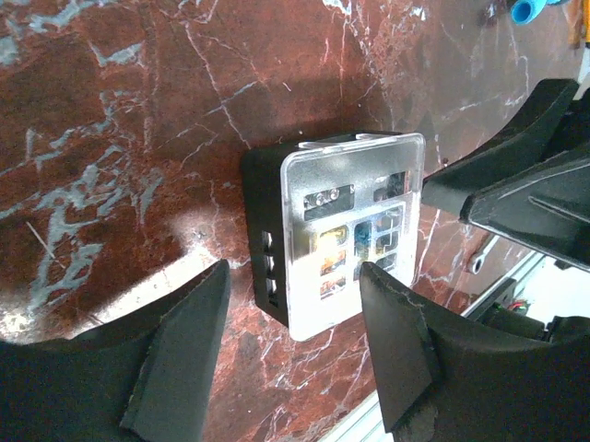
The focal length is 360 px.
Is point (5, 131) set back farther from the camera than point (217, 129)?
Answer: Nope
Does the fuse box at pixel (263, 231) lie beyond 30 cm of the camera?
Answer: Nope
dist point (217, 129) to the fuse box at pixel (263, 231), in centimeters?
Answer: 5 cm
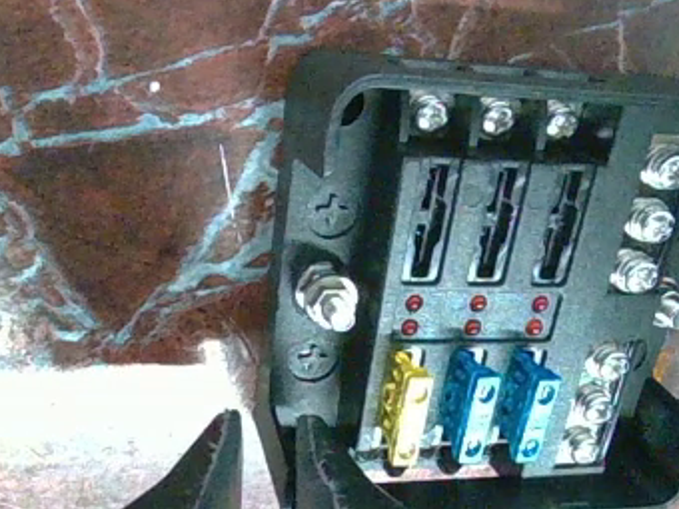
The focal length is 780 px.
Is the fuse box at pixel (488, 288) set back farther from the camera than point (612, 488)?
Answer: Nope
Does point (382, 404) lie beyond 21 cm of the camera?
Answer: Nope
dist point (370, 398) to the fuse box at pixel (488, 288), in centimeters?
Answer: 3 cm
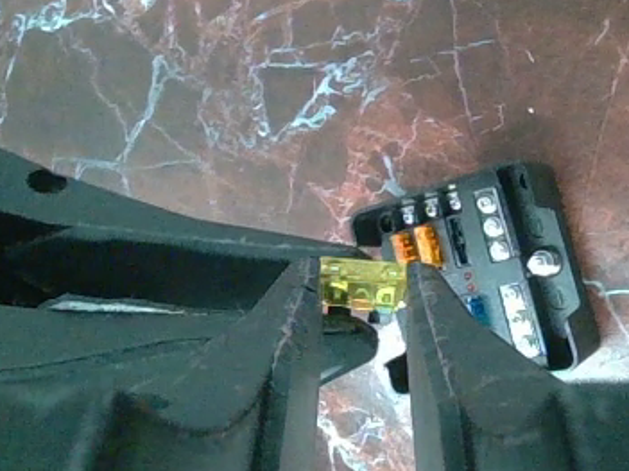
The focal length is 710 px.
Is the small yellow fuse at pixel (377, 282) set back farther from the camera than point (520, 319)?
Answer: Nope
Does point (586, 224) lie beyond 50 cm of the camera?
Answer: Nope
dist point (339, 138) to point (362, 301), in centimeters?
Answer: 22 cm
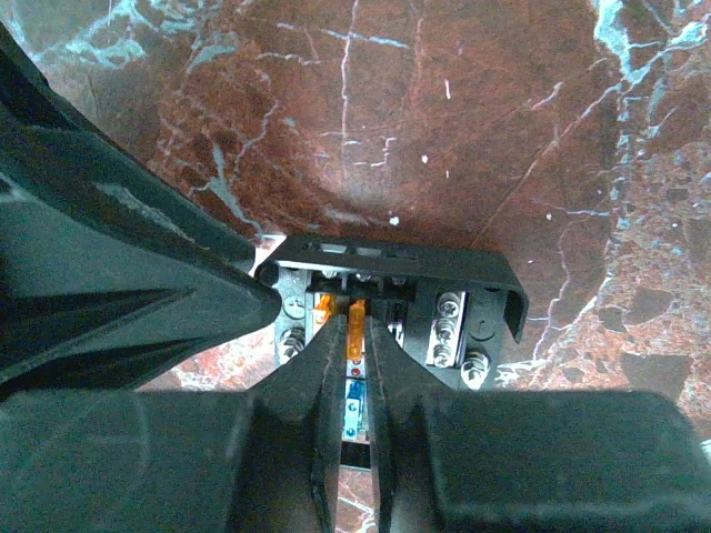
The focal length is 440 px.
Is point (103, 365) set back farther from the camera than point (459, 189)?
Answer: Nope
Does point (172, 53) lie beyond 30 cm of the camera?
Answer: Nope
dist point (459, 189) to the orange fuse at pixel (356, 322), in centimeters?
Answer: 6 cm
